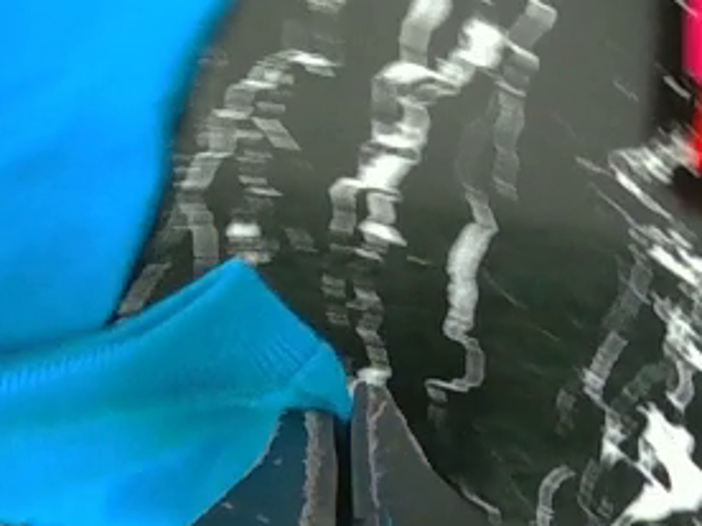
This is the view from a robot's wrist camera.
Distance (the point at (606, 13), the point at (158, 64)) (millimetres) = 194
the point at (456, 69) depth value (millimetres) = 427
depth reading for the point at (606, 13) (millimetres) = 431
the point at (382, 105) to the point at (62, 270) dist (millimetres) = 149
